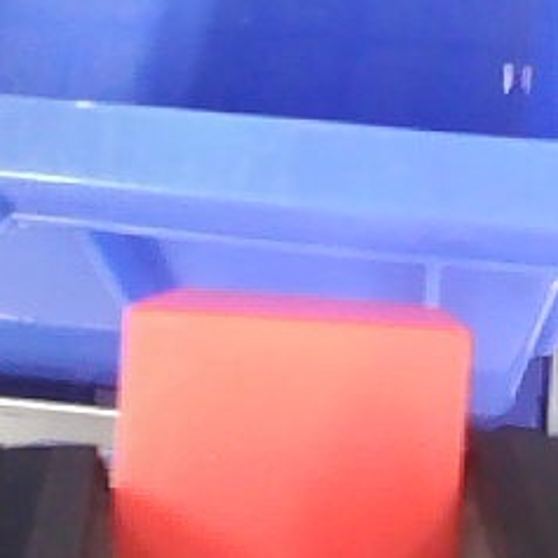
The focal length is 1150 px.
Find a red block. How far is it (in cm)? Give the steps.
Location: (294, 432)
Opposite edges: (110, 473), (464, 498)
Size in pixels = sqrt((464 - 110)**2 + (498 - 473)**2) = 355 px
Physical size ~ 3.3 cm
Distance from the camera = focal length * physical size / size in pixels = 1150 * 3.3 / 355 = 10.7 cm
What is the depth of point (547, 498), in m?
0.10
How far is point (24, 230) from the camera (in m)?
0.23
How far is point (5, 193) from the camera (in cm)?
19.8
